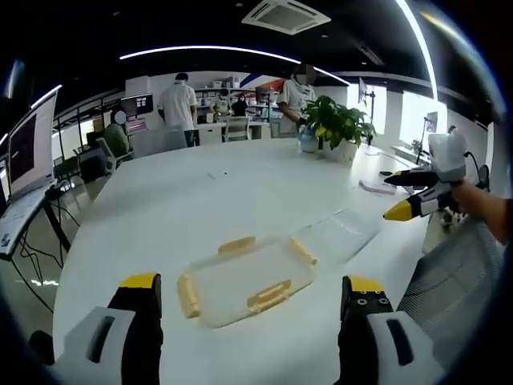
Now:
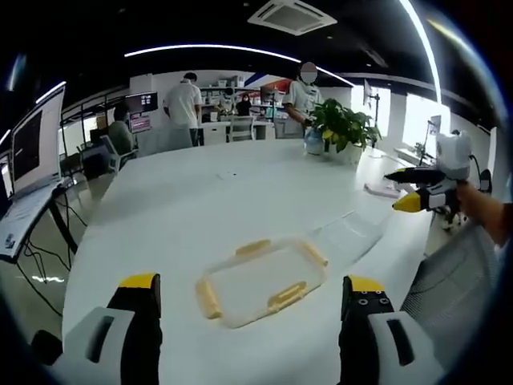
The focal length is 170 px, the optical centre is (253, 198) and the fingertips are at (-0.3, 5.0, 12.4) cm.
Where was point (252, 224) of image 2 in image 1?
[239, 221]
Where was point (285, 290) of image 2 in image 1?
[266, 290]
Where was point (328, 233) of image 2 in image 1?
[318, 230]
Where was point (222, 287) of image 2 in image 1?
[203, 285]
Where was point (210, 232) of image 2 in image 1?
[197, 230]
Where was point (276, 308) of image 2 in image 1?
[258, 309]
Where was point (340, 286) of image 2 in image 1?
[339, 286]
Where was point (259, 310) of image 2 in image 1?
[241, 309]
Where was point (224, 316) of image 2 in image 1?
[203, 315]
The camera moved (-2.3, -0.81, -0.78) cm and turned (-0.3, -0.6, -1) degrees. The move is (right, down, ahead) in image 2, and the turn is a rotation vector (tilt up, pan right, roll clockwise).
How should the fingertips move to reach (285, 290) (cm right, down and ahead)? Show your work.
Same point in image 1: (266, 290)
Lens distortion: too large to triangulate
Depth: about 18.4 cm
Right of the camera: about 4.0 cm
Down from the camera: about 11.3 cm
From the fingertips = (right, down, depth) - fingertips = (4.0, 11.3, 18.4) - (-0.3, 5.0, 12.4) = (4.3, 6.3, 6.0) cm
If I closed now, would that point be between the fingertips? no
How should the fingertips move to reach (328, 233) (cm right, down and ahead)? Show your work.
Same point in image 1: (318, 230)
Lens distortion: small
Without the rotation = (318, 230) rotated by (0.3, 0.6, 1) degrees = (319, 230)
Disparity in x = 319 - 328 = -9 px, too small to triangulate
Depth: about 32.5 cm
Right of the camera: about 15.6 cm
Down from the camera: about 7.4 cm
From the fingertips = (right, down, depth) - fingertips = (15.6, 7.4, 32.5) - (-0.3, 5.0, 12.4) = (15.9, 2.4, 20.1) cm
If I closed now, would that point be between the fingertips? no
